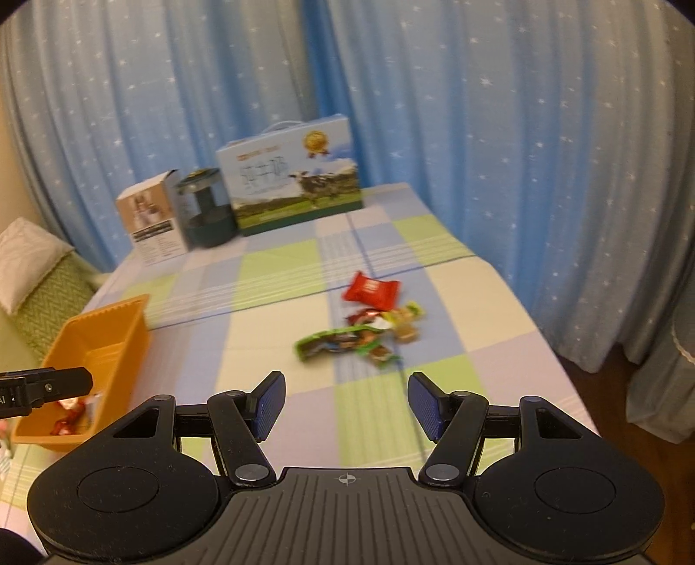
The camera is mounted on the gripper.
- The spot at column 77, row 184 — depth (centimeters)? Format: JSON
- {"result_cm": 97.4}
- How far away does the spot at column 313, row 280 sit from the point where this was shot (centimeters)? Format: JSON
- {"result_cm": 50.6}
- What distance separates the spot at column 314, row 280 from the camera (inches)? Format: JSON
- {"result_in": 19.9}
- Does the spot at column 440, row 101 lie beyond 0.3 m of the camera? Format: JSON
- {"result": true}
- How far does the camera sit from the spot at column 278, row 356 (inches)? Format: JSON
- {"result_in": 15.5}
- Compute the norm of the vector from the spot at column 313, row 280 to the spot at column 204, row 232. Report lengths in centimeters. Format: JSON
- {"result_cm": 32.4}
